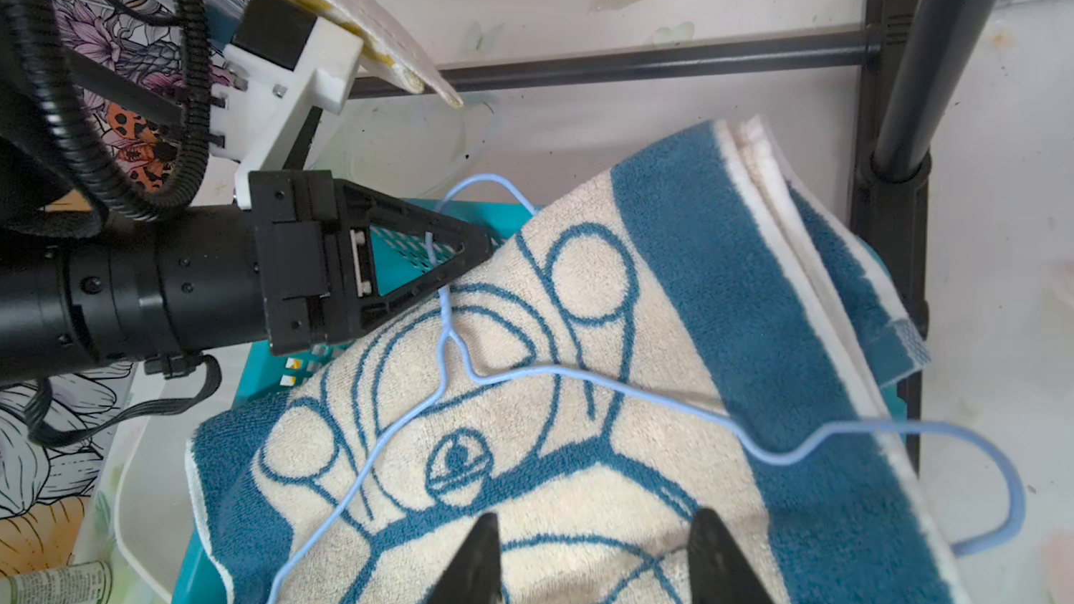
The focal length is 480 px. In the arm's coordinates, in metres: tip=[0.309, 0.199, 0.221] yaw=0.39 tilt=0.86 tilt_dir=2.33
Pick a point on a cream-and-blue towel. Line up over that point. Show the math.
Cream-and-blue towel: pixel (684, 279)
Spot straight below the gripper: (702, 480)
Error right in the image ≈ 0.001 m
Error up in the image ≈ 0.072 m
Image right, in the arm's axes = (cos(yaw), sin(yaw)) = (cos(0.39), sin(0.39)) = (0.925, 0.380)
Image up, in the arm's axes = (-sin(yaw), cos(yaw)) = (-0.380, 0.925)
Move = error right × image right + error up × image up = 0.001 × (0.925, 0.380) + 0.072 × (-0.380, 0.925) = (-0.026, 0.067) m
New position = tip + move = (0.309, 0.199) + (-0.026, 0.067) = (0.283, 0.266) m
Distance to move = √((-0.026)² + 0.067²) = 0.072 m
Lined up before the move (within 0.02 m)? 0.072 ≥ 0.02, so no
